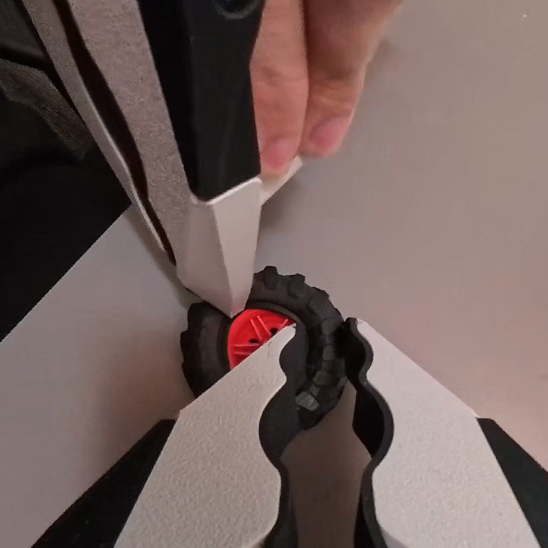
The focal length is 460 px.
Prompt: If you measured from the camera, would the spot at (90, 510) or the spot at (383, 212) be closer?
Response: spot at (90, 510)

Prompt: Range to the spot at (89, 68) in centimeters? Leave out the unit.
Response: 11.5

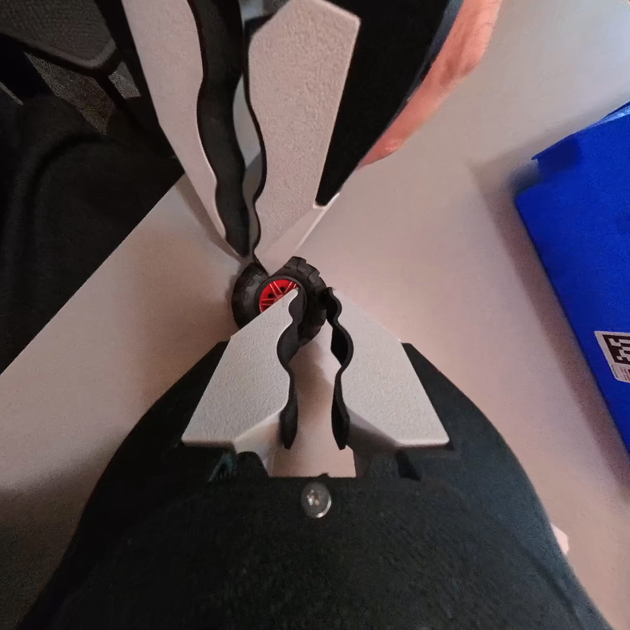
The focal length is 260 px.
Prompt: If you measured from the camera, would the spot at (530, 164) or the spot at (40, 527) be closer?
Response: spot at (40, 527)

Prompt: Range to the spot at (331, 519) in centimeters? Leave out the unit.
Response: 4.7

